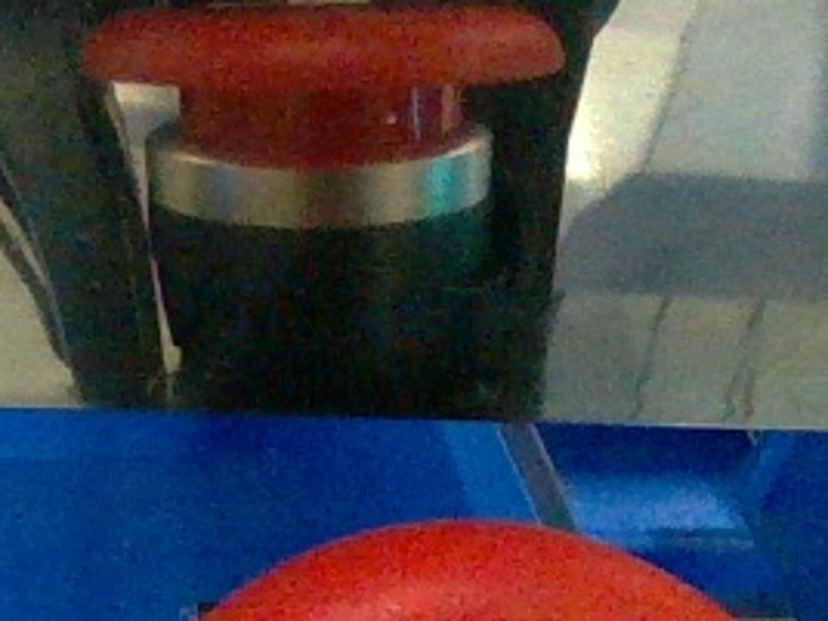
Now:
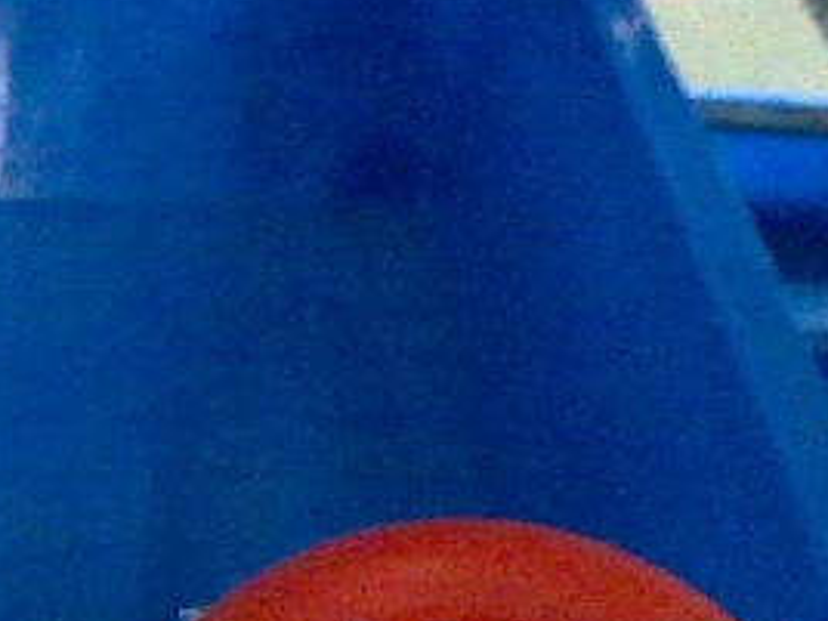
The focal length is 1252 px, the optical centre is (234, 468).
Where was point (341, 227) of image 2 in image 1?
[199, 473]
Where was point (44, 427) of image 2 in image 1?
out of view
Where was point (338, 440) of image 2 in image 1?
out of view
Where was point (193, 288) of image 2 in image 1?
[61, 539]
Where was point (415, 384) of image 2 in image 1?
out of view
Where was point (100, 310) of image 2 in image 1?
out of view
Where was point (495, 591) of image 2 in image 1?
on the gripper
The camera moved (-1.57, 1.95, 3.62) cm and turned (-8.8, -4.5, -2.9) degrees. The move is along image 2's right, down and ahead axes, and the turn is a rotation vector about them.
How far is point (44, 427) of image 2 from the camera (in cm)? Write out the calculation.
In image 1: out of view, so can't triangulate
Depth: about 49.6 cm
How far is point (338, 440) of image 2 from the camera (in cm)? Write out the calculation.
In image 1: out of view, so can't triangulate
Depth: about 49.8 cm
